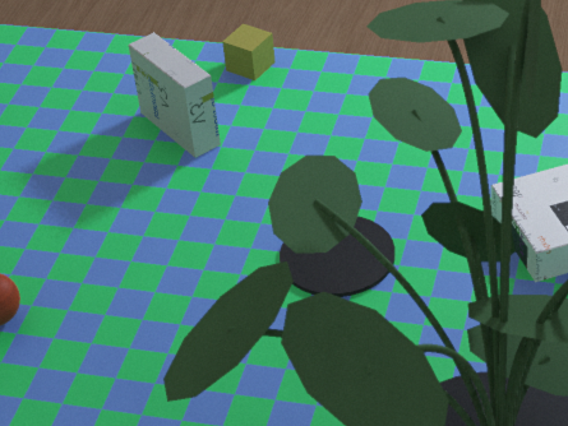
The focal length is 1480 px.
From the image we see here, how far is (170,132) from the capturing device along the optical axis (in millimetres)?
1243

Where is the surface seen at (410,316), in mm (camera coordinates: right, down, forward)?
(91, 75, 1067)

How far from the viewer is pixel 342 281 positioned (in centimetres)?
109.5

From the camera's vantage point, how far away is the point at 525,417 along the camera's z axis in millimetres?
830

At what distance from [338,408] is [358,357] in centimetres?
2.5

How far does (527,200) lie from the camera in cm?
110.6

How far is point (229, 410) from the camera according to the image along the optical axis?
1.016 metres

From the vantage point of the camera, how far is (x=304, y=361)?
2.212 feet

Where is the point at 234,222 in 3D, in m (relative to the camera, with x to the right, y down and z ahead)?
(-0.039, 0.007, 1.161)

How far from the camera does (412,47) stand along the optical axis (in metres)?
2.419

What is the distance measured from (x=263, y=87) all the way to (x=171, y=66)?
11.8 cm

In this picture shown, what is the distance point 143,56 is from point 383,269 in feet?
0.916

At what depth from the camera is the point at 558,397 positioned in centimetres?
83.9

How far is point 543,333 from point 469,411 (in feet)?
0.435

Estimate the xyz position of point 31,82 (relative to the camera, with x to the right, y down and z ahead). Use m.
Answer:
(-0.225, -0.117, 1.326)

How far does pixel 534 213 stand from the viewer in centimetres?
109.4
